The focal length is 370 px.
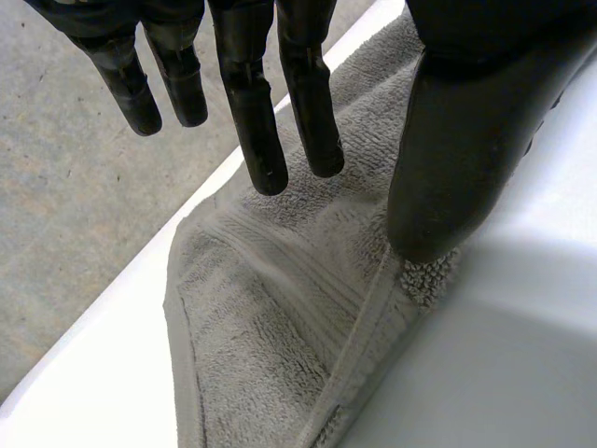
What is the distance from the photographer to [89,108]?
0.530 meters

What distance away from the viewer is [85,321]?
1.690 feet

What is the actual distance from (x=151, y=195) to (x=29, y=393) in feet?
1.007

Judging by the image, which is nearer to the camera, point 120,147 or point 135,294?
point 135,294

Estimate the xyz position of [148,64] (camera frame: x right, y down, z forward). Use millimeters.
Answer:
(-232, -250, 561)

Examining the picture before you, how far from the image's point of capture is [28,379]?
501mm

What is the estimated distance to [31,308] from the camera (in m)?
0.520

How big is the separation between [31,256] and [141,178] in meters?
0.186

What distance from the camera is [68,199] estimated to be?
0.529 meters

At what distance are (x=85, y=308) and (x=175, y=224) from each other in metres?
0.187

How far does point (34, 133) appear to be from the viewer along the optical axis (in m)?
0.503

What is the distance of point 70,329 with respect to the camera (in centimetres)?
53.4

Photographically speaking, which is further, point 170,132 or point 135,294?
point 170,132

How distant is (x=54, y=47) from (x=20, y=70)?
0.055 meters

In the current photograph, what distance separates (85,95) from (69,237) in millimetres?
208

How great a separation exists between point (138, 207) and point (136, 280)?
13.6 centimetres

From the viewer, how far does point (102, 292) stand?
559mm

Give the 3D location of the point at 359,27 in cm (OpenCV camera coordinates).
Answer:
(10.9, -36.3, 66.1)

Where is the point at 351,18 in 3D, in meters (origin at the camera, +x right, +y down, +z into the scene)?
(0.103, -0.415, 0.721)

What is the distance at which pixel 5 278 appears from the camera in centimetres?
50.3
